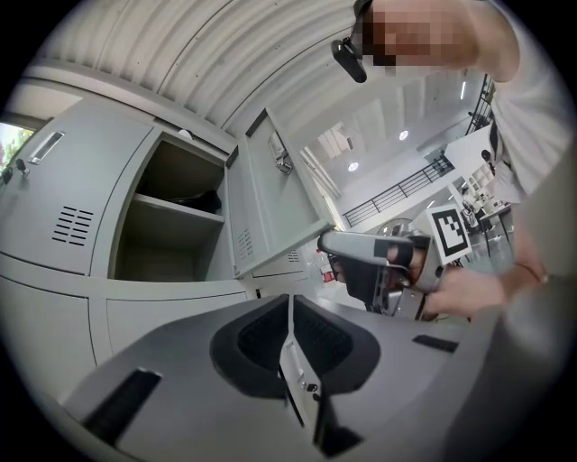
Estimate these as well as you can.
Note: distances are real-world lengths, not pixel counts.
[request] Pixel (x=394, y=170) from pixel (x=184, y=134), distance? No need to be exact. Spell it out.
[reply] Six hundred eighty-nine centimetres.
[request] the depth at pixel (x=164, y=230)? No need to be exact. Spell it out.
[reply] Thirty-three centimetres.
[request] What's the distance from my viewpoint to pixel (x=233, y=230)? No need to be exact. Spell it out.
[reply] Thirty-four centimetres.
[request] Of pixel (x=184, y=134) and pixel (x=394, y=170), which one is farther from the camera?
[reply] Pixel (x=394, y=170).
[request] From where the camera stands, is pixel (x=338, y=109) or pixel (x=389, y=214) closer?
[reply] Pixel (x=338, y=109).
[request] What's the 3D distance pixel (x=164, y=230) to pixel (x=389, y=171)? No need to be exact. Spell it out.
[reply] Seven hundred one centimetres.
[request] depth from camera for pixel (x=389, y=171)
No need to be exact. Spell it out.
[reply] Four hundred eighty-eight centimetres.
